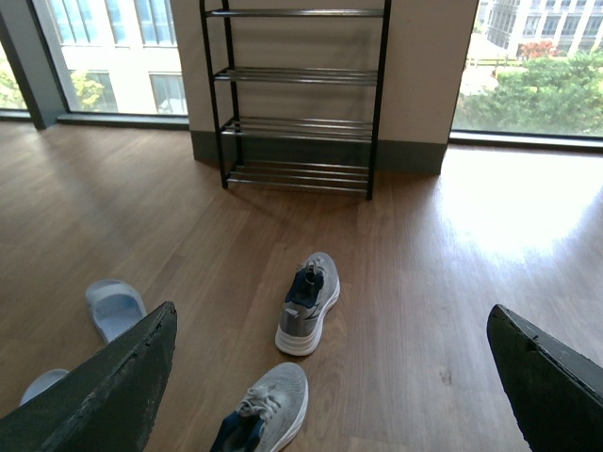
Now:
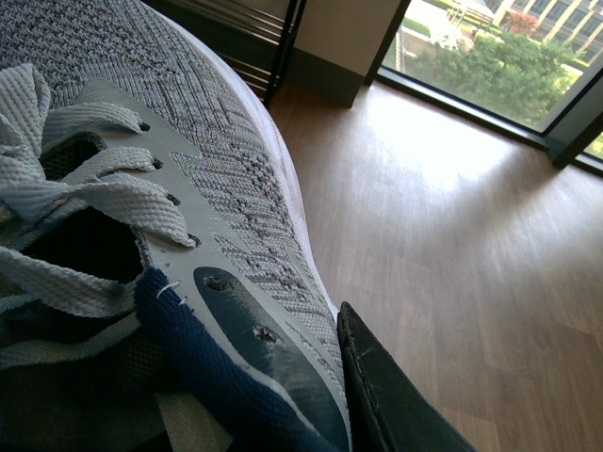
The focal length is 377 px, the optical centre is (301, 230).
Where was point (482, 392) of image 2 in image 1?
out of view
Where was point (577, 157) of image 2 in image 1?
out of view
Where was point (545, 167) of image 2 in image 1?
out of view
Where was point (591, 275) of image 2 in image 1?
out of view
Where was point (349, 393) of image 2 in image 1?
on the gripper
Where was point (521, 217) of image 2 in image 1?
out of view
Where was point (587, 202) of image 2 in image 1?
out of view
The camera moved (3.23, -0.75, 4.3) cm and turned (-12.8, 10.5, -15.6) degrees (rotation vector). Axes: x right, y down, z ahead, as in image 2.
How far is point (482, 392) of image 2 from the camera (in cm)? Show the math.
In image 1: out of view, so can't triangulate
Depth by eye ~ 67.6 cm
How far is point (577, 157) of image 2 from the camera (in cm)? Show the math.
In image 1: out of view, so can't triangulate
Depth by eye ~ 152.1 cm
